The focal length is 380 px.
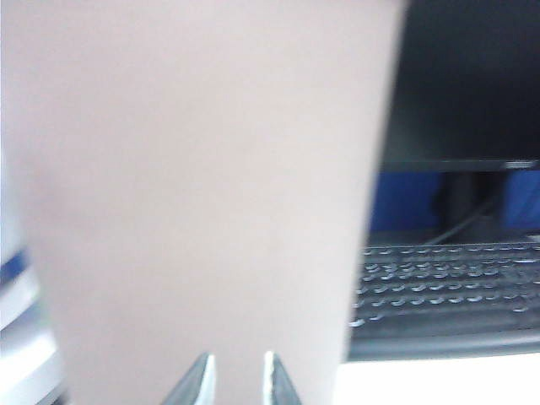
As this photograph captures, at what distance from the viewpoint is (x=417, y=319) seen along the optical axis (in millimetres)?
311

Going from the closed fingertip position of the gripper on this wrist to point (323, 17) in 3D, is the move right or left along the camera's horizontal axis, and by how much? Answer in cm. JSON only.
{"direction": "right", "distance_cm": 2.2}

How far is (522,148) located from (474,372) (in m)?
0.227

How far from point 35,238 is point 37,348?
238 millimetres

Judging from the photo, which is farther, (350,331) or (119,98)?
(350,331)

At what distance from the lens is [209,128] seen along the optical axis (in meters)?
0.119

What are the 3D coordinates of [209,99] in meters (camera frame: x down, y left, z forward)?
(-0.031, 0.020, 0.115)

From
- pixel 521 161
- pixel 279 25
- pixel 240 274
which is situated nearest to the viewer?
pixel 279 25

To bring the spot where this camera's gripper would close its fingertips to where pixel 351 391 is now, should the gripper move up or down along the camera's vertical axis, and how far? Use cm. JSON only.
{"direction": "down", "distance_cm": 9.3}

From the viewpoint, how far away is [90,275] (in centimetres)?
14.1

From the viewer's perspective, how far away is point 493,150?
380mm

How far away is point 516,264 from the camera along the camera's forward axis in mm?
395

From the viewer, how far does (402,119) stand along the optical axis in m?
0.362

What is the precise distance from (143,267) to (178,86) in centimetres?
6.6

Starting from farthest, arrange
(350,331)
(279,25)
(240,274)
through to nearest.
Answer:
(350,331) → (240,274) → (279,25)

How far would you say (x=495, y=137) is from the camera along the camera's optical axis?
376 mm

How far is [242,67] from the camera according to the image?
0.366ft

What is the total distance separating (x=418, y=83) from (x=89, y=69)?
30.7 centimetres

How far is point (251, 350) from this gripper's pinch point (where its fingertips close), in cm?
6.6

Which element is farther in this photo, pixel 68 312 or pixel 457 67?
pixel 457 67

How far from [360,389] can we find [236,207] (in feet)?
0.667

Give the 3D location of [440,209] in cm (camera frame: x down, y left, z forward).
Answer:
(0.8, -20.2, 47.6)

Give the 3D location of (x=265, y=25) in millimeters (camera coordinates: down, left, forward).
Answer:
(-50, 3, 107)

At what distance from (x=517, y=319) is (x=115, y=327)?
0.317m

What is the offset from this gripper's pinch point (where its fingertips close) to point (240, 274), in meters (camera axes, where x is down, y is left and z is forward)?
(-0.012, 0.004, 0.046)

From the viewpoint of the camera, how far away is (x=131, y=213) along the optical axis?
131mm

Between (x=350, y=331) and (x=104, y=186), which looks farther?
(x=350, y=331)
